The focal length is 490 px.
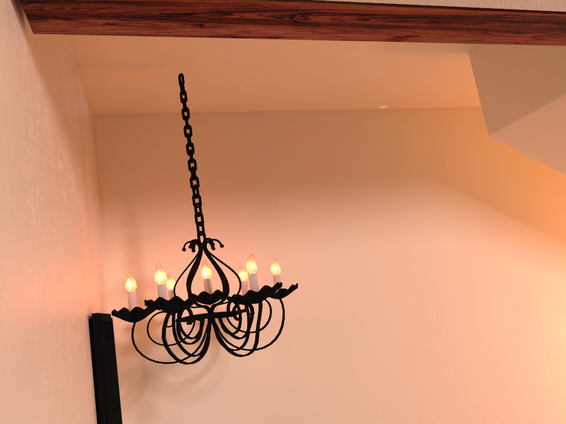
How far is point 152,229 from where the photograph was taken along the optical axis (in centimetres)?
207

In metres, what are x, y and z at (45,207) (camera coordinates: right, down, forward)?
(-0.43, -0.04, 0.89)

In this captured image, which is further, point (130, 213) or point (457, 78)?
point (457, 78)

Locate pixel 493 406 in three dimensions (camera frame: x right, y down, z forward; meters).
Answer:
(1.00, 0.83, 2.32)

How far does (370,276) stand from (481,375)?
718mm

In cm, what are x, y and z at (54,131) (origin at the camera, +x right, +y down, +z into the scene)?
(-51, -23, 110)

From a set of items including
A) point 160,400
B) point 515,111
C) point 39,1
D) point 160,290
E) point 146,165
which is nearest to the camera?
point 39,1

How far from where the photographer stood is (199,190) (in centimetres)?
216

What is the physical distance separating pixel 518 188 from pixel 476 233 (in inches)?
15.0

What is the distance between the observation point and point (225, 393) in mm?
2030

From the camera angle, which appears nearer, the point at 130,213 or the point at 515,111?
the point at 515,111

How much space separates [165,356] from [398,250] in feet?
3.82

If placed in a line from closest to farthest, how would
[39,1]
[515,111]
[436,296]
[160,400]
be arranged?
[39,1]
[515,111]
[160,400]
[436,296]

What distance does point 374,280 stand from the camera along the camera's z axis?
7.47ft

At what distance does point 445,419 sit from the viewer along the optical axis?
7.39 ft

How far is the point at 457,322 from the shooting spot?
2346 millimetres

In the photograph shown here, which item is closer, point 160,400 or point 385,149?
point 160,400

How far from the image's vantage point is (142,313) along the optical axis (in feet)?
5.07

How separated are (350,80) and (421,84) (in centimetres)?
37

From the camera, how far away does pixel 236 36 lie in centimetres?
100

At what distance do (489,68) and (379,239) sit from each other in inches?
34.1

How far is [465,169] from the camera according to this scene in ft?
8.32

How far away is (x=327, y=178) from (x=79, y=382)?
153 cm
